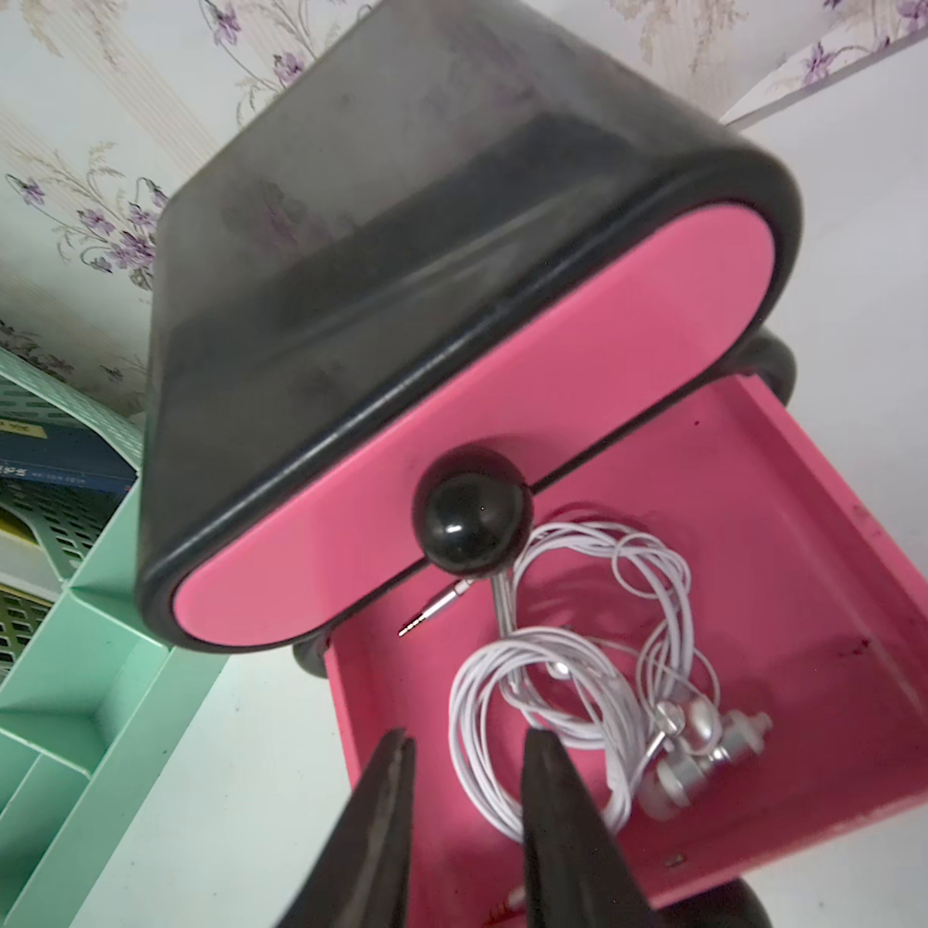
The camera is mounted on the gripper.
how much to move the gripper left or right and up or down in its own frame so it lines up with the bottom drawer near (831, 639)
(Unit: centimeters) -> 10.8 cm to the right, then 2.4 cm down
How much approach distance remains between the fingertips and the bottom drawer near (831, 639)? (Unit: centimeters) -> 5.2 cm
